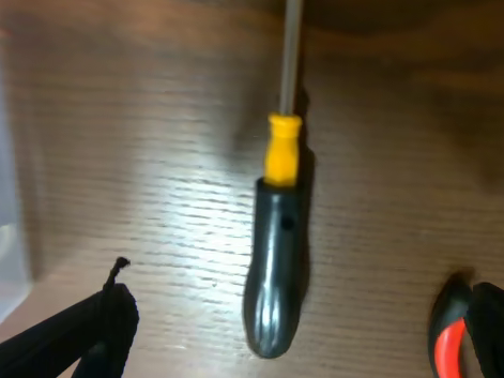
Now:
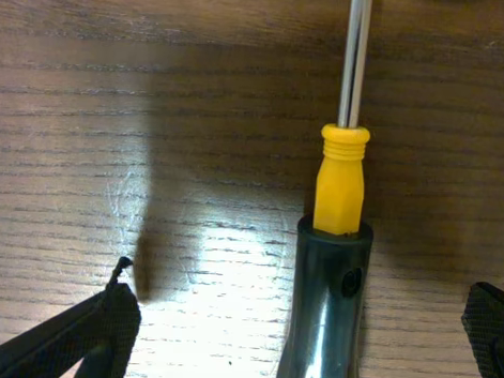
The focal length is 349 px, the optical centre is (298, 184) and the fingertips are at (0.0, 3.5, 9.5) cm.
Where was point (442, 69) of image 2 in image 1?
[354, 78]
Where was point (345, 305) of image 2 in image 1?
[285, 235]
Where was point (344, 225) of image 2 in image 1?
[284, 182]
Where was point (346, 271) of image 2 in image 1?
[285, 214]
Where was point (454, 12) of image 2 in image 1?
[359, 43]
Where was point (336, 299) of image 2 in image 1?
[279, 231]
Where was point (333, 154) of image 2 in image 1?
[276, 134]
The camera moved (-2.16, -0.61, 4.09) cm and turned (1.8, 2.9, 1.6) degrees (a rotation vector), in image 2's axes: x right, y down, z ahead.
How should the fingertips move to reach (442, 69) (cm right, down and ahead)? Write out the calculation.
Match in image 1: (354, 78)
Lens distortion: small
With the camera's turn undone = (354, 78) rotated by (-1.8, -2.9, -1.6) degrees = (333, 89)
Disparity in x = 333 - 442 = -109 px
Pixels from centre = 333 - 298 = 35 px
Depth = (focal length × move right - pixels from centre × move ahead) / disparity = (349 × (-2.16) - 35 × 4.09) / (-109) = (-753.84 - 143.15) / (-109) = -896.99 / (-109) = 8.2 cm
Right of the camera = (x - centre x) × depth / focal length = (442 - 298) × 8.2 / 349 = 3.4 cm
Down from the camera = (y - centre y) × depth / focal length = (69 - 184) × 8.2 / 349 = -2.7 cm
From the fingertips = (right, down, depth) - fingertips = (3.4, -2.7, 8.2) - (0.0, 3.5, 9.5) = (3.4, -6.2, -1.3) cm
Between the fingers? no
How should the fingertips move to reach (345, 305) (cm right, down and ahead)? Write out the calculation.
Match in image 1: (285, 235)
Lens distortion: small
With the camera's turn undone = (285, 235) rotated by (-1.8, -2.9, -1.6) degrees = (269, 247)
Disparity in x = 269 - 345 = -76 px
Pixels from centre = 269 - 298 = -29 px
Depth = (focal length × move right - pixels from centre × move ahead) / disparity = (349 × (-2.16) - (-29) × 4.09) / (-76) = (-753.84 - (-118.61)) / (-76) = -635.23 / (-76) = 8.4 cm
Right of the camera = (x - centre x) × depth / focal length = (345 - 298) × 8.4 / 349 = 1.1 cm
Down from the camera = (y - centre y) × depth / focal length = (305 - 184) × 8.4 / 349 = 2.9 cm
From the fingertips = (right, down, depth) - fingertips = (1.1, 2.9, 8.4) - (0.0, 3.5, 9.5) = (1.1, -0.6, -1.1) cm
Between the fingers? yes
